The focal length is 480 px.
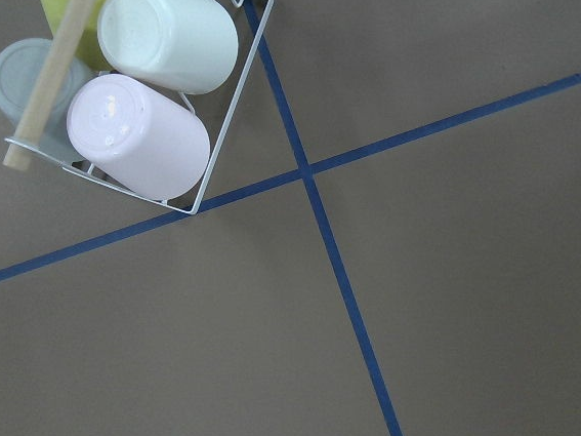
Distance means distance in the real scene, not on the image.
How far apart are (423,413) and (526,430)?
8.7 cm

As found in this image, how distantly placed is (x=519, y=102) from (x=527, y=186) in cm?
7.9

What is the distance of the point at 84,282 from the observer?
1.482 feet

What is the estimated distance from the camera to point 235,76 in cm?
46.0

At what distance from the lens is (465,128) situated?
1.447ft

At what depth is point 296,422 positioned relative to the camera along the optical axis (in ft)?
1.398

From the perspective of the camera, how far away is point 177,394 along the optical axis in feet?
1.429

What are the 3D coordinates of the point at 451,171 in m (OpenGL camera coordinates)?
(0.148, 0.042, -0.438)

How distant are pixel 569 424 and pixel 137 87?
43.8 centimetres

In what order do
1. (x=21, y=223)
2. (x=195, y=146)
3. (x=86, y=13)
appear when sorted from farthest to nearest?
(x=21, y=223), (x=195, y=146), (x=86, y=13)

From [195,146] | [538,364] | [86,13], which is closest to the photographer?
[86,13]

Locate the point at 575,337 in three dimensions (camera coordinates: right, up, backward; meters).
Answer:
(0.248, -0.104, -0.417)

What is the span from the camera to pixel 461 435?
16.37 inches

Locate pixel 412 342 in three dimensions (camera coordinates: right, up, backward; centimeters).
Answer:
(10.8, -11.0, -42.6)

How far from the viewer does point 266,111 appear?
45.6 cm

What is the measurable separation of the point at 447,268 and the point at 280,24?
0.921ft

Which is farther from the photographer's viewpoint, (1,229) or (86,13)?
(1,229)

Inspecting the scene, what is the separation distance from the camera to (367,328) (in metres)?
0.430

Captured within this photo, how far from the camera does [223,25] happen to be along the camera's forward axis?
350 mm

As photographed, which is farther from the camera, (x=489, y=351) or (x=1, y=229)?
(x=1, y=229)

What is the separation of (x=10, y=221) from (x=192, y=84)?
0.251 meters

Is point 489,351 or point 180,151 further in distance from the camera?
point 489,351

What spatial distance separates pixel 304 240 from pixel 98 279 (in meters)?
0.199
